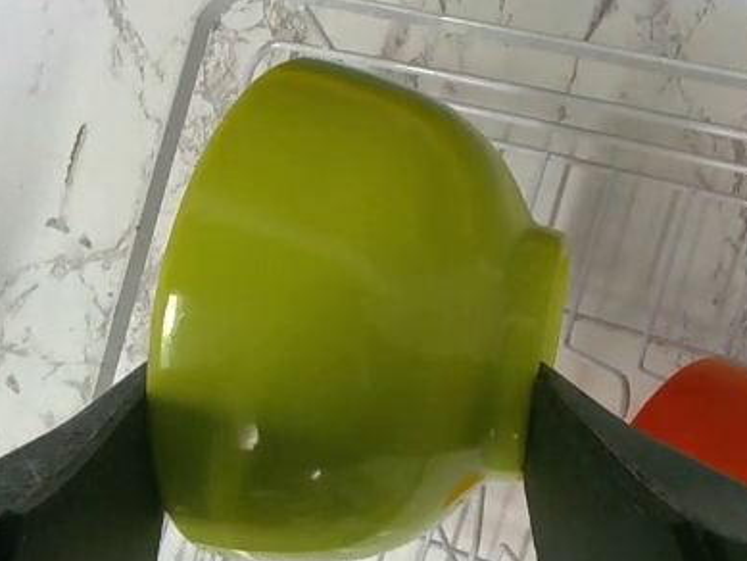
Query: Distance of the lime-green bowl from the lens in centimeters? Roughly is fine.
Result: 12
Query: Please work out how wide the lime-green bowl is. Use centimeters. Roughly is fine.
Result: 7
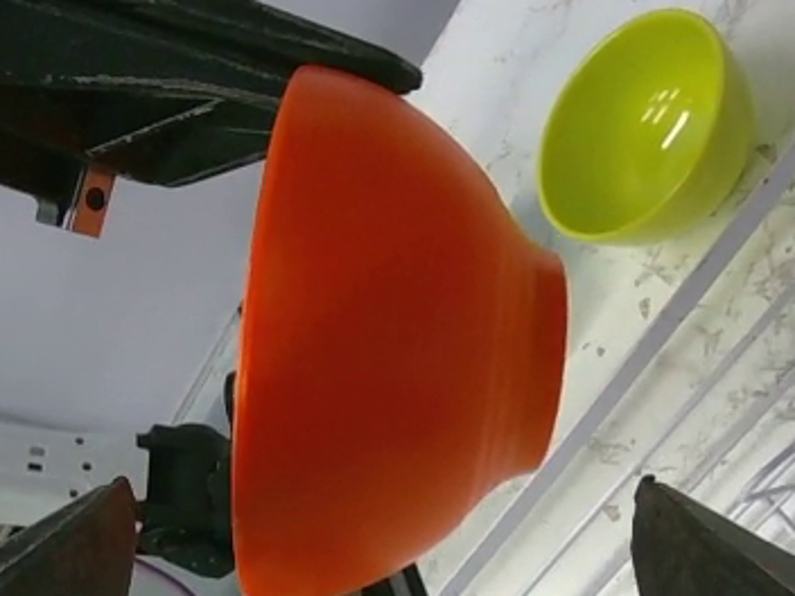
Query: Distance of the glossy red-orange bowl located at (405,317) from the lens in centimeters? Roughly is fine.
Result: 14
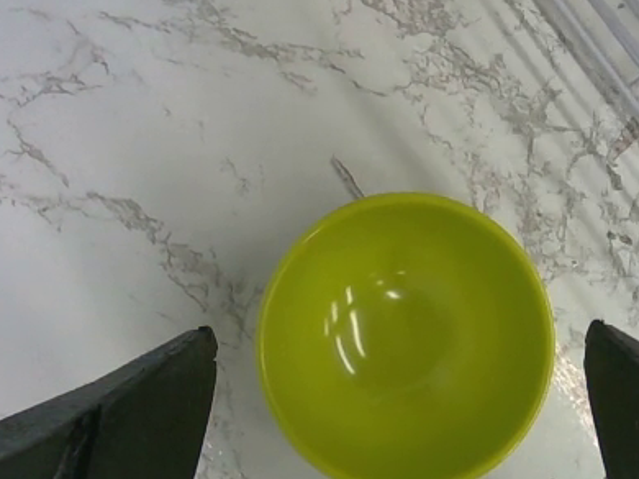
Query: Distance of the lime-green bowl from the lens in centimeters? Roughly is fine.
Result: 28
